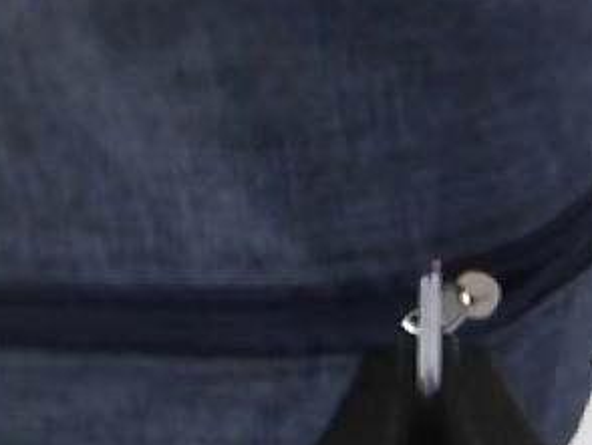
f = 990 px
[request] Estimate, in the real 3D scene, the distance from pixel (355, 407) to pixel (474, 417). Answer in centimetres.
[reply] Close to 1.2 cm.
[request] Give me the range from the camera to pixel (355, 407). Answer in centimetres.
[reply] Depth: 10.0 cm.
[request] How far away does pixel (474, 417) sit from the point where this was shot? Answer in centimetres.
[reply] It's about 9.6 cm away.
